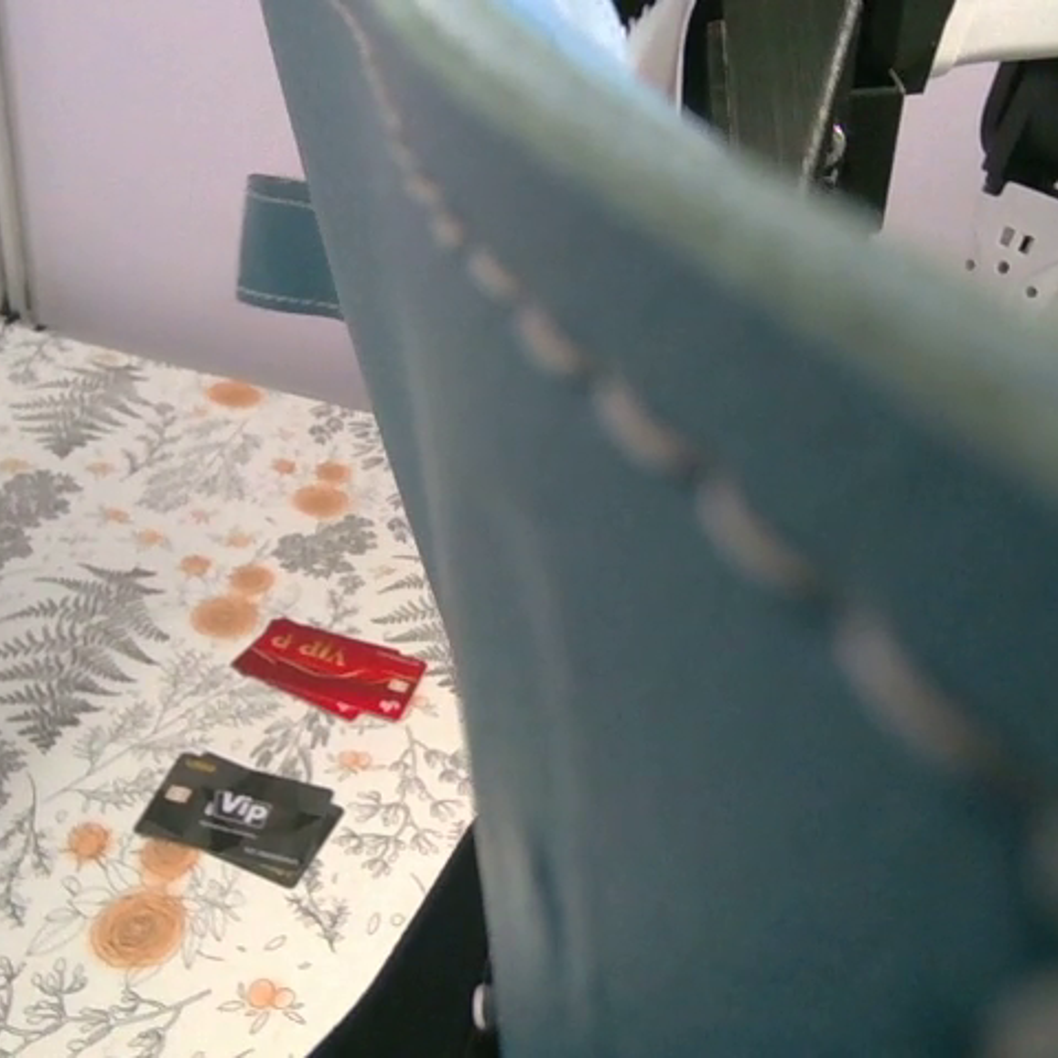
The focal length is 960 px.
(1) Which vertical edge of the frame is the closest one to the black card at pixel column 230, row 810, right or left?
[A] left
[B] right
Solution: [A]
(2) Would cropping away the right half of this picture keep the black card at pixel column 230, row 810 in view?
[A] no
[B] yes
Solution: [B]
